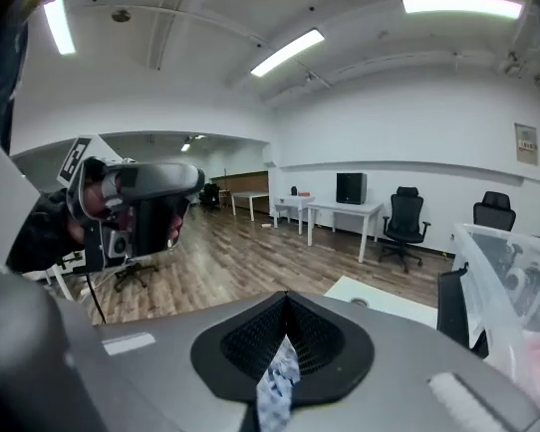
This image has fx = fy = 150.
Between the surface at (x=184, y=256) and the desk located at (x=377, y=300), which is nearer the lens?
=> desk located at (x=377, y=300)
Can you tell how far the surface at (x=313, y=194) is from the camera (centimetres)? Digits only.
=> 332.6
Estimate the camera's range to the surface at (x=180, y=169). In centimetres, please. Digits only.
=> 12.1
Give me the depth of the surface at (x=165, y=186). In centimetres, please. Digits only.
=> 11.4
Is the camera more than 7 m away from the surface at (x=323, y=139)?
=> No
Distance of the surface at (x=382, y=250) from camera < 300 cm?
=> Yes
